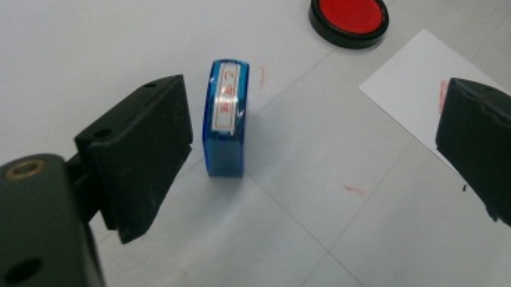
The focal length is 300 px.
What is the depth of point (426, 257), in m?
0.180
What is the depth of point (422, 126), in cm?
22.5
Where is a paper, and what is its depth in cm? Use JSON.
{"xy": [406, 88], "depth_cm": 24.0}
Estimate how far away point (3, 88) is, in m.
0.184
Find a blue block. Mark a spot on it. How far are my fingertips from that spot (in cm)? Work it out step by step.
Where the fingertips would meet: at (307, 107), depth ≈ 10.8 cm
Blue block: at (224, 124), depth ≈ 14.5 cm
Forward = object depth - fingertip depth = 14.5 - 10.8 = 3.7 cm
Right of the fingertips ≈ -3.8 cm
Down from the fingertips ≈ 0.6 cm
Distance = sqrt(forward^2 + right^2 + down^2) = sqrt(3.7^2 + (-3.8)^2 + 0.6^2) = 5.3 cm
